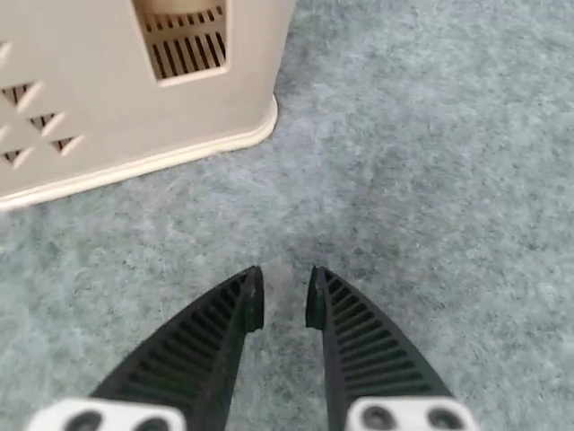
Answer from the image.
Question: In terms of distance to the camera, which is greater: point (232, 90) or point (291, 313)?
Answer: point (291, 313)

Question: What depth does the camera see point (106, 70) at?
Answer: roughly 10.8 cm

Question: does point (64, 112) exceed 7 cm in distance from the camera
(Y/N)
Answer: Y

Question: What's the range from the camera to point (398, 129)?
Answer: roughly 19.2 cm

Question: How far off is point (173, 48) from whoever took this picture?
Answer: roughly 14.7 cm

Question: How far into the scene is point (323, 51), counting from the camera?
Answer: roughly 19.8 cm

